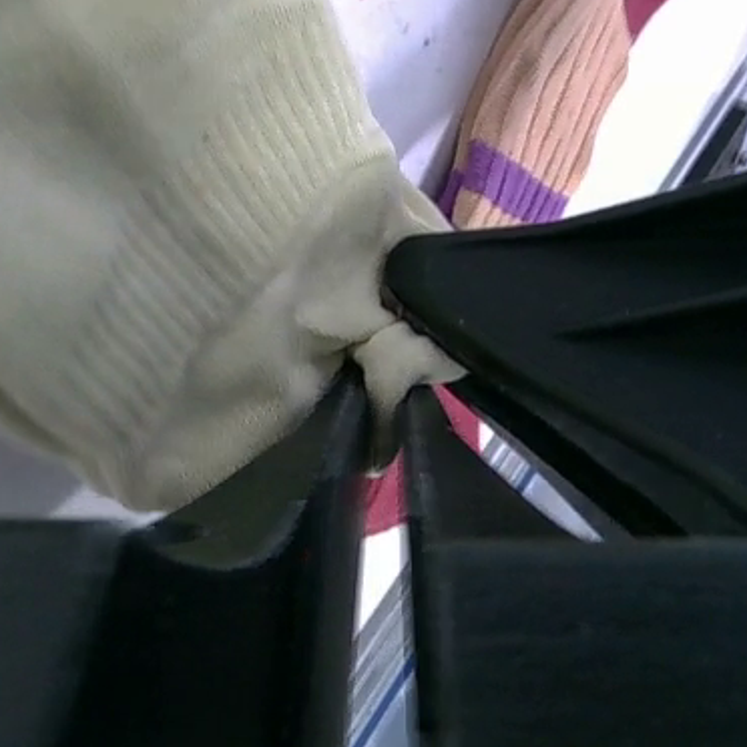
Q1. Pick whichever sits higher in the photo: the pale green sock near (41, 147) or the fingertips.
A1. the pale green sock near (41, 147)

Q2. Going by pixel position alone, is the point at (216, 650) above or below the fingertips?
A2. below

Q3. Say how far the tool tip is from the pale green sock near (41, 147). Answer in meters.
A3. 0.076 meters

